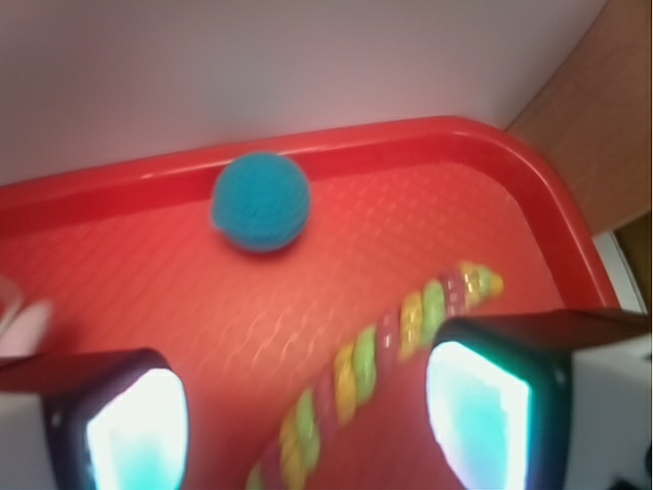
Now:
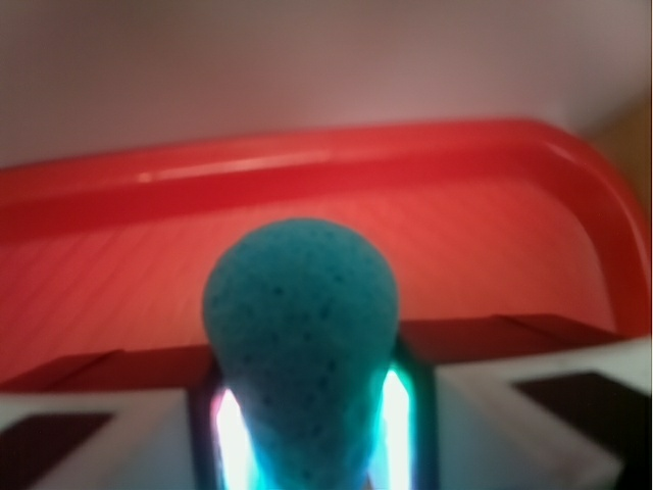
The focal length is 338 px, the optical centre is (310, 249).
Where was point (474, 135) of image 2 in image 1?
[417, 130]
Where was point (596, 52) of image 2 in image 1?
[493, 64]
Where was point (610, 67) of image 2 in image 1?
[509, 74]
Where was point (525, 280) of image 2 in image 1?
[467, 231]
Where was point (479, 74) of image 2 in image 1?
[411, 88]
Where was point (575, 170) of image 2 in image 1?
[496, 151]
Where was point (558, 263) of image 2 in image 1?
[493, 220]
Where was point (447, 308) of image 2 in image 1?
[407, 251]
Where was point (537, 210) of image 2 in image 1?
[473, 183]
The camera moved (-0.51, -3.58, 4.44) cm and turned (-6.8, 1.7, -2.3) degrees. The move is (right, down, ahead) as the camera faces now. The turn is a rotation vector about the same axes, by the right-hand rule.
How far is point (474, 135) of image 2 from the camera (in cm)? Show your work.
Same point in image 1: (417, 130)
Lens distortion: small
With the camera's turn undone = (417, 130) rotated by (6.8, -1.7, 2.3) degrees = (417, 89)
Shift in x = 417 - 474 = -57 px
Pixels from centre = 417 - 310 = 107 px
Depth = (focal length * move right - pixels from centre * move ahead) / shift = (338 * (-0.51) - 107 * 4.44) / (-57) = (-172.38 - 475.08) / (-57) = -647.46 / (-57) = 11.4 cm
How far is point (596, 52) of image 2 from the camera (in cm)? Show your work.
Same point in image 1: (493, 64)
Lens distortion: too large to triangulate
Estimated depth ~ 8.9 cm
